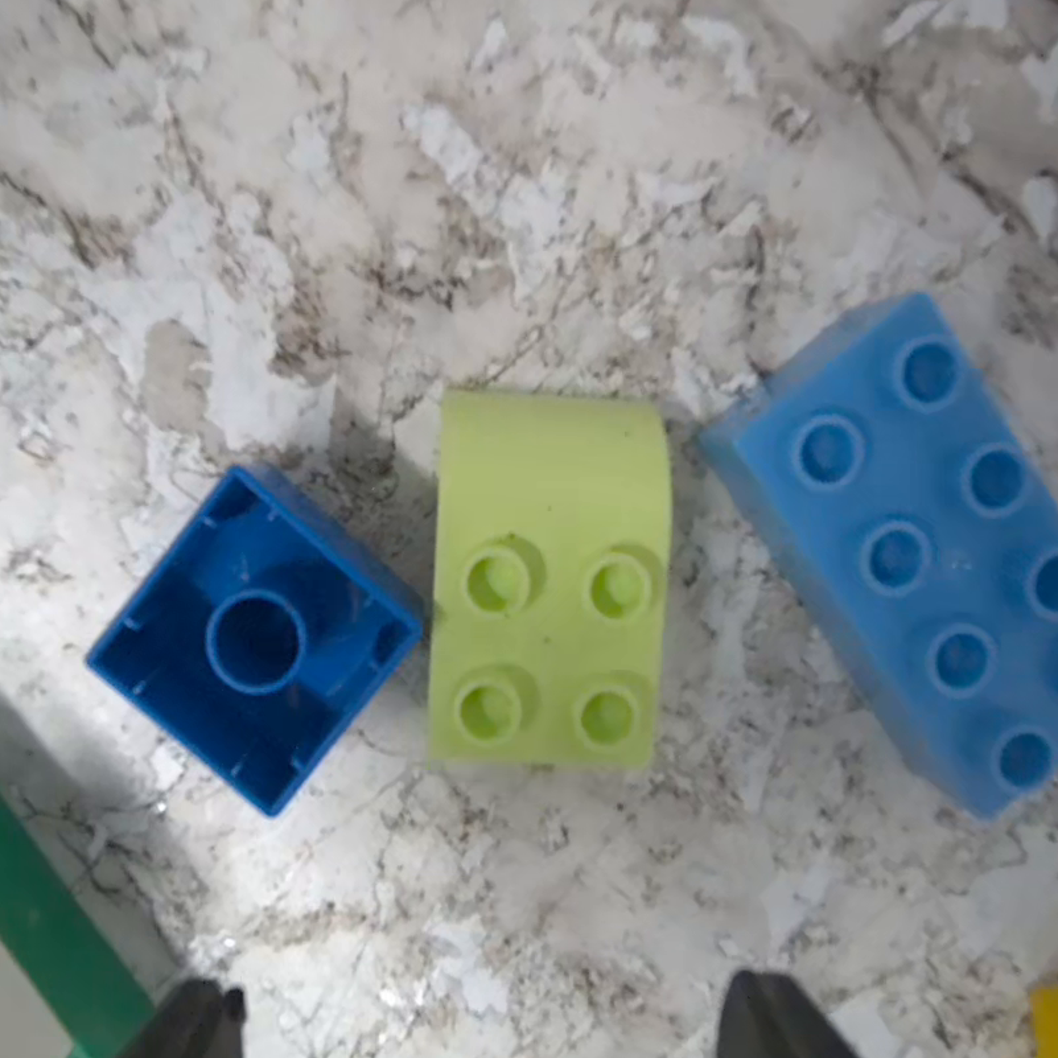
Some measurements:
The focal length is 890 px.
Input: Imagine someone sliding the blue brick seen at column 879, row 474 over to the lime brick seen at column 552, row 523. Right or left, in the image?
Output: left
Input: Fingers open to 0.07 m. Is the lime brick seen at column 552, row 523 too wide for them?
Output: Nope.
